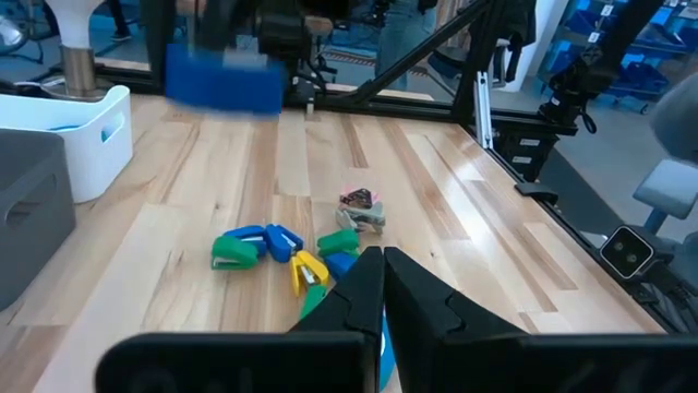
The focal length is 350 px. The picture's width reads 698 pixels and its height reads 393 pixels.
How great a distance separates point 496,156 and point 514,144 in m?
0.172

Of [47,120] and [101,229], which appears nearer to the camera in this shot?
[101,229]

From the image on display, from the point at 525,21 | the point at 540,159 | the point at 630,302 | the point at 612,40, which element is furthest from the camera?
the point at 525,21

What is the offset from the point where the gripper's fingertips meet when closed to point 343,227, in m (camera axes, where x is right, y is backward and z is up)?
(-0.019, -0.265, -0.010)

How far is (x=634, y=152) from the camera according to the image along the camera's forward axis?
121.13 inches

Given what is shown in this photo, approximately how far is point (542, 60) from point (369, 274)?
4.282 metres

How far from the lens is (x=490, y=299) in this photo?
32.3cm

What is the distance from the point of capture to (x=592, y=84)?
69.0cm

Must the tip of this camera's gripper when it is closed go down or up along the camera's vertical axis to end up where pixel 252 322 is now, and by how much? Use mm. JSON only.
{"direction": "down", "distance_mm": 73}

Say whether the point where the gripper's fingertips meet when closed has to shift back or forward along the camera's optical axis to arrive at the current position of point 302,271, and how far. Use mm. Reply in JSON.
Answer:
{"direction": "forward", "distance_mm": 192}

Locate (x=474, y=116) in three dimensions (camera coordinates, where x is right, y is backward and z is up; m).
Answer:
(0.245, -0.697, 0.165)

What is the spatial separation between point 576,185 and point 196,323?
2675 mm

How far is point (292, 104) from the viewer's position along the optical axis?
643 mm

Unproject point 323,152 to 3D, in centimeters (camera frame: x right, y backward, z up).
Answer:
(-4.1, -52.2, 7.0)

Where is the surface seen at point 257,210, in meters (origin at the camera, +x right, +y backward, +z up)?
(-0.101, -0.382, -0.011)

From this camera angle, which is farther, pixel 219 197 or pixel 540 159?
pixel 540 159

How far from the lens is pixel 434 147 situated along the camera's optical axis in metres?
0.595

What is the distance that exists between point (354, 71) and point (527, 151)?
280.7 centimetres

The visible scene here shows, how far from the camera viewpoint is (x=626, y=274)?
0.358 m

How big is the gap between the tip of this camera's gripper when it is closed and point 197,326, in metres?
0.204

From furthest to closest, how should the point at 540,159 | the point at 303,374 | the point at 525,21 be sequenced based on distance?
1. the point at 525,21
2. the point at 540,159
3. the point at 303,374

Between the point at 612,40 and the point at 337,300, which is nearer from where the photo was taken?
the point at 337,300

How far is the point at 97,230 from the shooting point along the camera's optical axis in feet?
1.048

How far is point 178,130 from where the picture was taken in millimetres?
506

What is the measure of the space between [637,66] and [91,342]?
476.1 centimetres

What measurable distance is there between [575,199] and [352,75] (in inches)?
81.58

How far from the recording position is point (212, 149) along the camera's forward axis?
480mm
